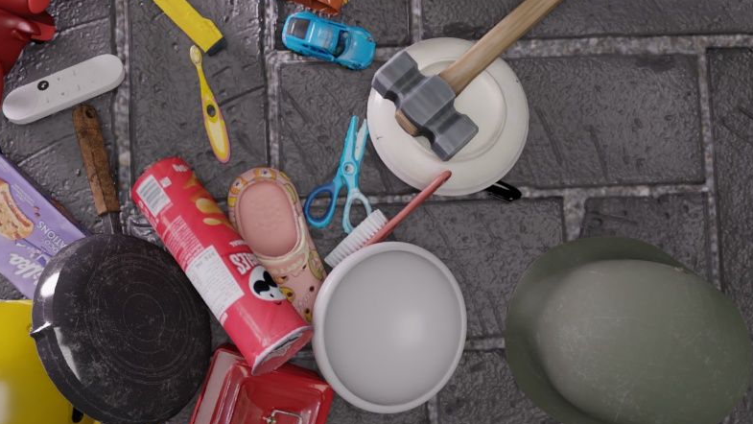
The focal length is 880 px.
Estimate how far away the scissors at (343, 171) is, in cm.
98.0
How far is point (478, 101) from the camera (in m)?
0.954
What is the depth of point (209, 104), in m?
0.964
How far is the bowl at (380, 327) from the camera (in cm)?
93.5
